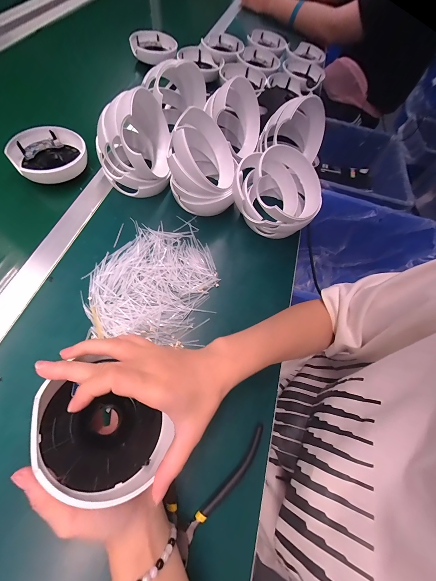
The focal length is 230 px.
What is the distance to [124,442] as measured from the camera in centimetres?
20.5

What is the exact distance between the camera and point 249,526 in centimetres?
23.3

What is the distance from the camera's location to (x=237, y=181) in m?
0.340

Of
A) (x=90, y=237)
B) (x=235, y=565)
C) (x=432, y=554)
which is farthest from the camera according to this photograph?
(x=90, y=237)

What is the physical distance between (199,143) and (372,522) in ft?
1.646

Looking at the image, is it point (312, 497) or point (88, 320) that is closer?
point (312, 497)

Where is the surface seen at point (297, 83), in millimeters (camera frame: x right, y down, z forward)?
(216, -565, 627)

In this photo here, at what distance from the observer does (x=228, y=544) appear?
223 millimetres

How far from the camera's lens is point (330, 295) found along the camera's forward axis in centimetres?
30.1

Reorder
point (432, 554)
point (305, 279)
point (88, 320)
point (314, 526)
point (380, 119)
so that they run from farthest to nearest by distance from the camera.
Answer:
point (380, 119) → point (305, 279) → point (88, 320) → point (314, 526) → point (432, 554)

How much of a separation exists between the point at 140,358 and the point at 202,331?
5.27 inches

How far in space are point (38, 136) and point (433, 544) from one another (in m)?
0.681

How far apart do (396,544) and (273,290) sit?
0.280 metres

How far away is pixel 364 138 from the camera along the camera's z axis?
3.645 ft

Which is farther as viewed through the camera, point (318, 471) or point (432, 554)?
point (318, 471)

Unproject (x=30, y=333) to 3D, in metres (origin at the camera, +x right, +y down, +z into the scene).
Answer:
(-0.240, 0.055, 0.294)

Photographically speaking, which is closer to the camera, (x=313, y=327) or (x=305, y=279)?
(x=313, y=327)

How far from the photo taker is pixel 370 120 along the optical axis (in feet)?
4.218

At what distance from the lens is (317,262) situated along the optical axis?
90.0 cm

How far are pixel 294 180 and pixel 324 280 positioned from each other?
593 millimetres

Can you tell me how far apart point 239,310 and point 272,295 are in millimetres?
64

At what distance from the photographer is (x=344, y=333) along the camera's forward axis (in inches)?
10.94

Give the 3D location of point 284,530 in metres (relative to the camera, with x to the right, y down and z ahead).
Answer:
(0.060, 0.218, 0.208)
